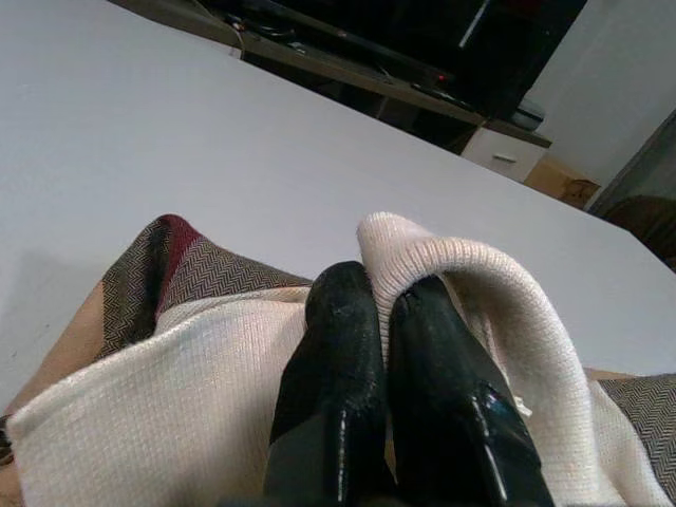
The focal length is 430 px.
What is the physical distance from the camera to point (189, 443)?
0.268ft

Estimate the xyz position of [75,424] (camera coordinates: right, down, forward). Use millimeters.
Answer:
(-45, 28, 73)

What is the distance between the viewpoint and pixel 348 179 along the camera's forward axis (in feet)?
1.26

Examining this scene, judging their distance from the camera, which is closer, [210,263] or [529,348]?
[529,348]

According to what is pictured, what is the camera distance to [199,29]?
3.663 ft

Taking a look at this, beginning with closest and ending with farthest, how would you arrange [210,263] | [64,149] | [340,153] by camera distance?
[210,263], [64,149], [340,153]

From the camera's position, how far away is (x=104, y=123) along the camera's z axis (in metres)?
0.28

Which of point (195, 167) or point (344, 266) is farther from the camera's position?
point (195, 167)

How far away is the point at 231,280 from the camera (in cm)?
12.1

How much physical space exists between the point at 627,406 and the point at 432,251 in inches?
3.26

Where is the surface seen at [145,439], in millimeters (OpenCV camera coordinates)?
(-36, 33, 79)

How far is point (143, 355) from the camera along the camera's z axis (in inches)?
3.38

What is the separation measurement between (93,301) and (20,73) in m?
0.26

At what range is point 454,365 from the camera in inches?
2.47

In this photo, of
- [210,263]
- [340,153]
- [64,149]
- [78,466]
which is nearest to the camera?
[78,466]

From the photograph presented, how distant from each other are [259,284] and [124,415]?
0.05m

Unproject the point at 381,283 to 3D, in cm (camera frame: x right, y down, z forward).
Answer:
(0.7, 0.5, 7.8)

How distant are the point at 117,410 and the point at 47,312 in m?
0.10

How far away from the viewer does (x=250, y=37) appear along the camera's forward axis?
3.905 feet

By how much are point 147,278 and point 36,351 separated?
48mm

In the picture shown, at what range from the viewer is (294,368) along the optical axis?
2.67 inches

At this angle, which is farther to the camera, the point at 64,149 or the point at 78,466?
the point at 64,149
